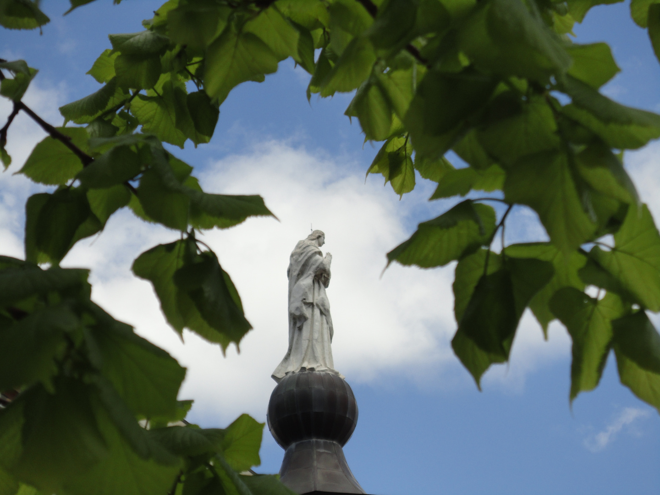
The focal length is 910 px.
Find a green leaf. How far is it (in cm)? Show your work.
Pixel: (195, 286)
Endpoints: (150, 250), (237, 335)
Size in the image = √((237 - 150)² + (335 - 250)²) = 122 px
Physical size ≈ 8.2 cm
Distance = focal length × physical size / size in the image = 910 × 8.2 / 122 = 61.2 cm
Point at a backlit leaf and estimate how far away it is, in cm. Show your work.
Pixel: (586, 333)
Endpoints: (581, 291), (588, 390)
Size in the image = √((588 - 581)² + (390 - 291)²) = 99 px
Physical size ≈ 6.3 cm
Distance = focal length × physical size / size in the image = 910 × 6.3 / 99 = 57.9 cm
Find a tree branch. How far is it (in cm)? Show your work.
Pixel: (56, 134)
Endpoints: (14, 101), (91, 162)
Size in the image = √((91 - 14)² + (162 - 101)²) = 98 px
Physical size ≈ 7.1 cm
Distance = focal length × physical size / size in the image = 910 × 7.1 / 98 = 65.9 cm
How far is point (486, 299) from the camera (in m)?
0.55
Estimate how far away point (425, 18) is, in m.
0.52
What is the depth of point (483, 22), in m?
0.48
